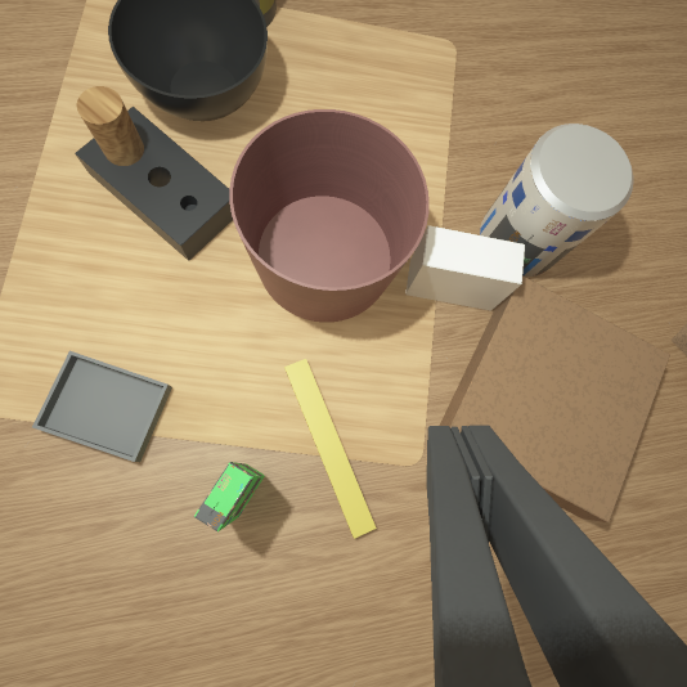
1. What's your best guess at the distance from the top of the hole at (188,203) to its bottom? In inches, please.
approximately 0.5 inches
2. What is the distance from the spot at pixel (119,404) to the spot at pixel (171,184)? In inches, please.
approximately 6.8 inches
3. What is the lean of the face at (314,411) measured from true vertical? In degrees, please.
approximately 90 degrees
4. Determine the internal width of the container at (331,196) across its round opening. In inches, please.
approximately 5.0 inches
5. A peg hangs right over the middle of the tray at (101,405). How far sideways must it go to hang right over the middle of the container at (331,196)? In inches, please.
approximately 8.1 inches
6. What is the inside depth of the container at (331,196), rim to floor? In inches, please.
approximately 3.7 inches
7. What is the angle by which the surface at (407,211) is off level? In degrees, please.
approximately 85 degrees
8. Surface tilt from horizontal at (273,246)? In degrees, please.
approximately 0 degrees
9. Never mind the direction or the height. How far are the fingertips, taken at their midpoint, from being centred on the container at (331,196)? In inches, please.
approximately 6.8 inches
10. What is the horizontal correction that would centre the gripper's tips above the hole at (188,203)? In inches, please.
approximately 9.5 inches
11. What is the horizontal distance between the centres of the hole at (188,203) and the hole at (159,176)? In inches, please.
approximately 1.2 inches
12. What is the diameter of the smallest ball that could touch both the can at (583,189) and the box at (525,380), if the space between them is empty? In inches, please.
approximately 0.6 inches
